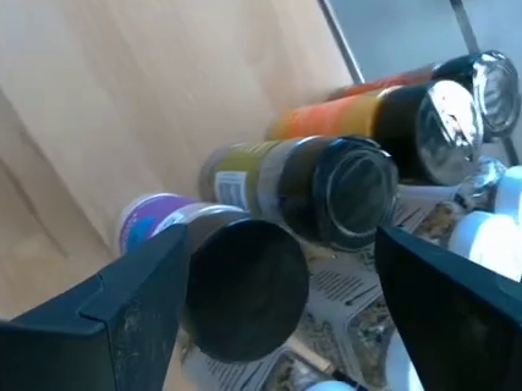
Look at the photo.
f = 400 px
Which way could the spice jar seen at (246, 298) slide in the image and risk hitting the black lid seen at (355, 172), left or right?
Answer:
Right
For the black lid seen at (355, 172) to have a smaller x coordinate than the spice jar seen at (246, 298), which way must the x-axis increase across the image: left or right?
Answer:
Left
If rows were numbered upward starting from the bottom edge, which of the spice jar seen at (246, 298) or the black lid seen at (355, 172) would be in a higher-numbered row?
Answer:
The black lid
